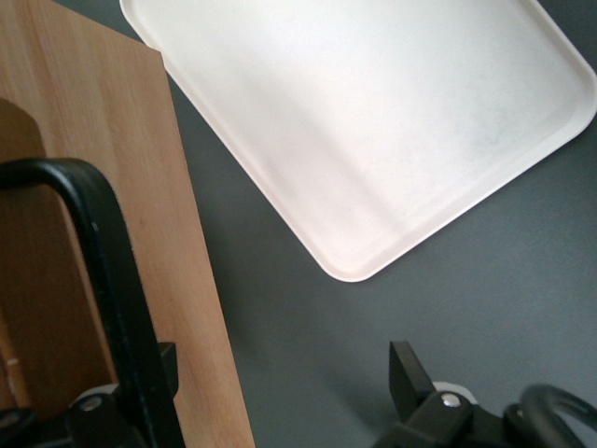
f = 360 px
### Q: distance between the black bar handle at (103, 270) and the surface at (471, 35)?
roughly 32.3 cm

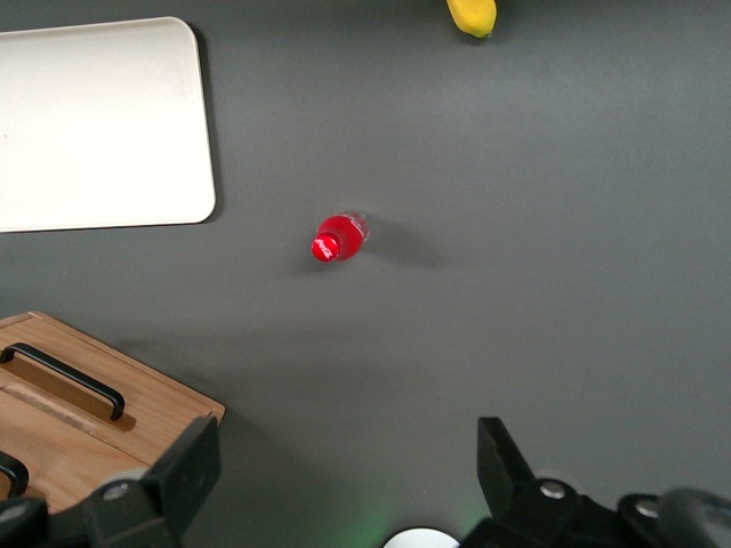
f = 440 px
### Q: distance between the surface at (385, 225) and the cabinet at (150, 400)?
roughly 42.0 cm

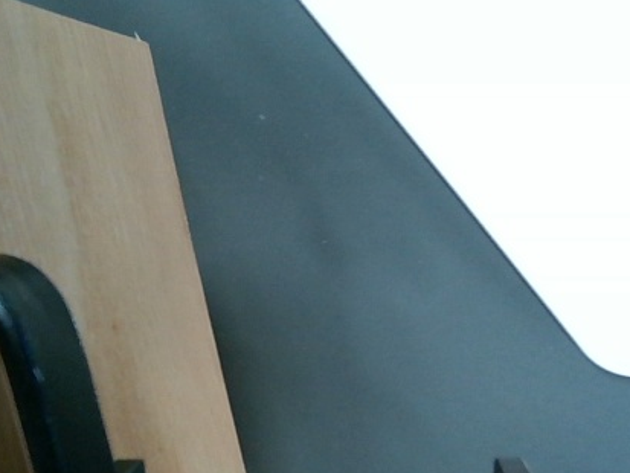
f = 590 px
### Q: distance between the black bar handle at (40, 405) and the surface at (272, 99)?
roughly 30.2 cm

